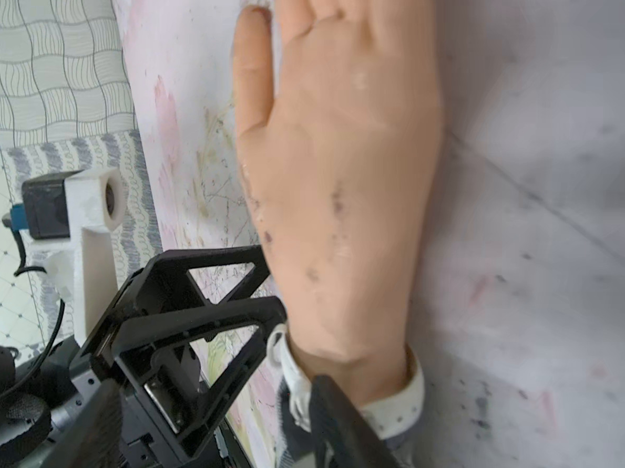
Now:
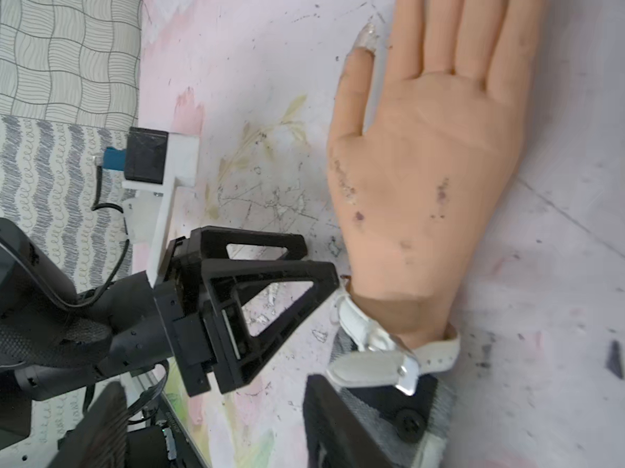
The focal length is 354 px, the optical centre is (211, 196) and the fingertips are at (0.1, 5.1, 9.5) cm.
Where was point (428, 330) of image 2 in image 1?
[376, 380]
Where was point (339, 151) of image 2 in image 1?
[243, 151]
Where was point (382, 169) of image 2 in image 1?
[281, 172]
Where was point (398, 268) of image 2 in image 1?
[312, 308]
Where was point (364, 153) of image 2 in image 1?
[263, 151]
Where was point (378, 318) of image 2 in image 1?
[312, 373]
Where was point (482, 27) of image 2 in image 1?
out of view
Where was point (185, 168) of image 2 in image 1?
[91, 215]
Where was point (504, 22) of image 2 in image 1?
out of view
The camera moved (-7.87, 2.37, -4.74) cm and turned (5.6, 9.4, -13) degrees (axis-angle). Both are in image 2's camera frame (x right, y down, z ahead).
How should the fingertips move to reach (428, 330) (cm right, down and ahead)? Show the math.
Same point in image 1: (376, 380)
Lens distortion: small
Without the rotation = (376, 380) rotated by (-5.6, -9.4, 13) degrees = (269, 442)
Shift in x = 269 - 428 = -159 px
Pixels from centre = 269 - 211 = 58 px
Depth = (focal length * move right - pixels from centre * move ahead) / shift = (354 * (-7.87) - 58 * (-4.74)) / (-159) = (-2785.98 - (-274.92)) / (-159) = -2511.06 / (-159) = 15.8 cm
Right of the camera ≈ 9.7 cm
Down from the camera ≈ 5.6 cm
Offset = (right, down, depth) - fingertips = (9.7, 5.6, 15.8) - (0.1, 5.1, 9.5) = (9.6, 0.5, 6.3) cm
Between the fingers? no
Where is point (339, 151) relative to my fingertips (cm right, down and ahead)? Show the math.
Same point in image 1: (243, 151)
Lens distortion: small
Without the rotation = (243, 151) rotated by (-5.6, -9.4, 13) degrees = (191, 187)
Shift in x = 191 - 339 = -148 px
Pixels from centre = 191 - 211 = -20 px
Depth = (focal length * move right - pixels from centre * move ahead) / shift = (354 * (-7.87) - (-20) * (-4.74)) / (-148) = (-2785.98 - 94.8) / (-148) = -2880.78 / (-148) = 19.5 cm
Right of the camera ≈ 7.1 cm
Down from the camera ≈ -2.3 cm
Offset = (right, down, depth) - fingertips = (7.1, -2.3, 19.5) - (0.1, 5.1, 9.5) = (7.0, -7.4, 10.0) cm
Between the fingers? no
